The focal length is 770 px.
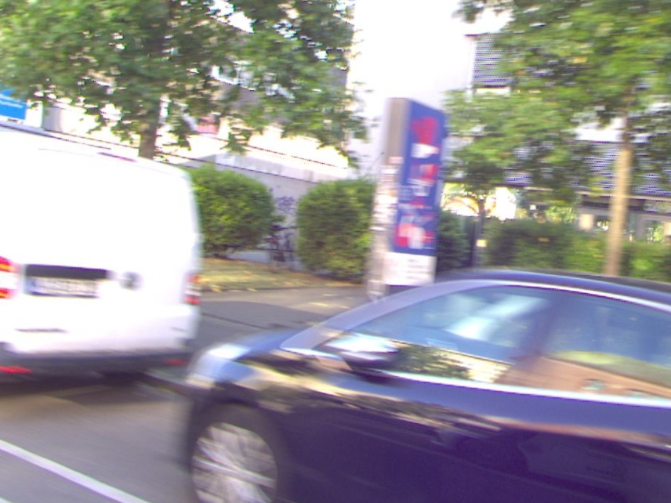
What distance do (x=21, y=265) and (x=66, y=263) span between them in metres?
0.32

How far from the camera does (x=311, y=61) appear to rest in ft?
50.6

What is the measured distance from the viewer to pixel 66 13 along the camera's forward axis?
11.4 metres

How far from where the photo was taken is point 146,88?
1186 centimetres

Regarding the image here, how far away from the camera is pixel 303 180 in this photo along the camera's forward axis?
33743mm

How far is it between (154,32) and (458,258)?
10.0 meters

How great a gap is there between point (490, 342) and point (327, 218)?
12.0 metres

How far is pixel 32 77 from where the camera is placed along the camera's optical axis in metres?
11.4

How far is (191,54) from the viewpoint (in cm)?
1396

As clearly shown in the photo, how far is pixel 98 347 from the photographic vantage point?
19.9ft

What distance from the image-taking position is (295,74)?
13.4m

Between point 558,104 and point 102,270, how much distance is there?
23.9 ft

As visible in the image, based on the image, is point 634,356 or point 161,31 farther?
point 161,31

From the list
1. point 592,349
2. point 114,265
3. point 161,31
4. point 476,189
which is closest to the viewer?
point 592,349

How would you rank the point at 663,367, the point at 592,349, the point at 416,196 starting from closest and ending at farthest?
the point at 592,349 → the point at 663,367 → the point at 416,196

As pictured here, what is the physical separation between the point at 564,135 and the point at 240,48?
5.37m

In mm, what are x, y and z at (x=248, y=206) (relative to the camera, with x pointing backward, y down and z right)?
(-18857, -1029, -1947)

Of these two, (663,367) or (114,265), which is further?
(114,265)

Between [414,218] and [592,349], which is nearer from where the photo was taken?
[592,349]

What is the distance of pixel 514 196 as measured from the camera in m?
20.9

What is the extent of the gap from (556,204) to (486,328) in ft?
27.6

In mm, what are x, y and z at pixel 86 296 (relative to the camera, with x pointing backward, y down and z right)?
(-5944, 311, -1748)

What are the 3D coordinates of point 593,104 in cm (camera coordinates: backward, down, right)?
(-1128, -216, 390)
